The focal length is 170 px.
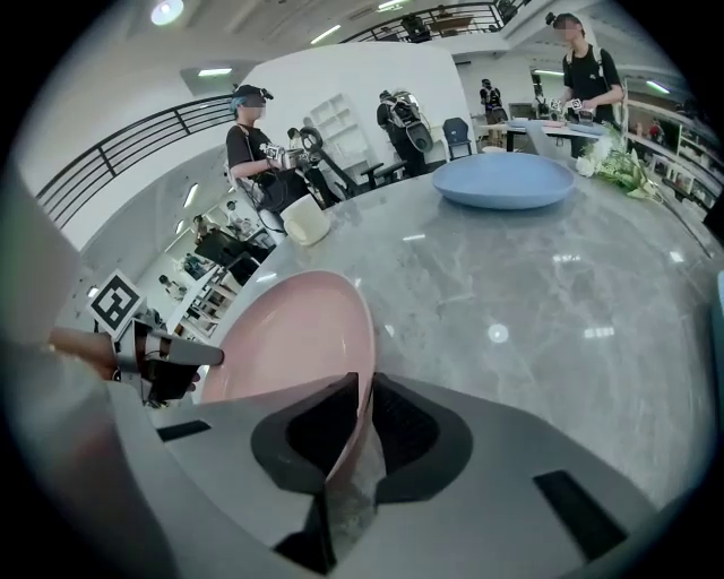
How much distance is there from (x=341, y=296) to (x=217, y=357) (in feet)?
0.600

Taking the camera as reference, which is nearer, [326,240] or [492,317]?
[492,317]

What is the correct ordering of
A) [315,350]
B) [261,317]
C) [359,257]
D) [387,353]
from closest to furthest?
1. [387,353]
2. [315,350]
3. [261,317]
4. [359,257]

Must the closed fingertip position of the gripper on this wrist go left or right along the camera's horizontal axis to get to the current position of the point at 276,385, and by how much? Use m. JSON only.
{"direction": "left", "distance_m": 0.085}

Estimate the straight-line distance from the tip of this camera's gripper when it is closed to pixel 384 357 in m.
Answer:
0.039

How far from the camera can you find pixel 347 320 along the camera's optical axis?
6.29 inches

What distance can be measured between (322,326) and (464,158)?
42.9 centimetres

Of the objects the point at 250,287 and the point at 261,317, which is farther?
the point at 250,287

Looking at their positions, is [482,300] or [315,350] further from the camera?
[315,350]

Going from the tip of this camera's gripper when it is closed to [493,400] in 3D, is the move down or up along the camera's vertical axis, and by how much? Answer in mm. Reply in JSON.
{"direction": "down", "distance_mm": 19}

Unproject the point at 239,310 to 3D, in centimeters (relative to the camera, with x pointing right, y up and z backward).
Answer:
(-29.2, -4.3, -34.1)

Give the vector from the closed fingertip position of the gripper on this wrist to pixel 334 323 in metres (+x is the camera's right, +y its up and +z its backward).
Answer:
(-0.024, 0.021, -0.062)

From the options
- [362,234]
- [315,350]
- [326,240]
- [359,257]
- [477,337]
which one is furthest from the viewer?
[326,240]

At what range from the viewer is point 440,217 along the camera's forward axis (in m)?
0.235

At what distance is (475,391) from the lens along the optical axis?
0.308 feet

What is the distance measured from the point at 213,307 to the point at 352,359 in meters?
3.439

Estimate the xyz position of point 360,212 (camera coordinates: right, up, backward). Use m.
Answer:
(-0.012, 0.189, -0.381)

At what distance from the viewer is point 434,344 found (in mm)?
129

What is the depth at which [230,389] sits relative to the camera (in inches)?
6.32

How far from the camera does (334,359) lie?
0.488 ft

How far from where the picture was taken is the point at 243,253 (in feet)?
4.247

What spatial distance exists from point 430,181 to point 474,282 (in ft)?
1.063

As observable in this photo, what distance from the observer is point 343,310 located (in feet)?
0.557

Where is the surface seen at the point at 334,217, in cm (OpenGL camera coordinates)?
(-8.5, 20.2, -43.7)

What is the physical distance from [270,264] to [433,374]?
0.462 metres

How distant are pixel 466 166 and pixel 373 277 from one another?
32.3 centimetres

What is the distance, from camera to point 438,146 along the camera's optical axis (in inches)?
89.47
